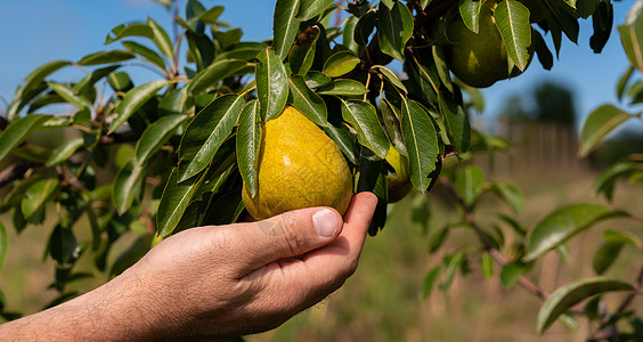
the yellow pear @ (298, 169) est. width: 0.060 m.
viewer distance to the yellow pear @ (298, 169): 0.421 m.
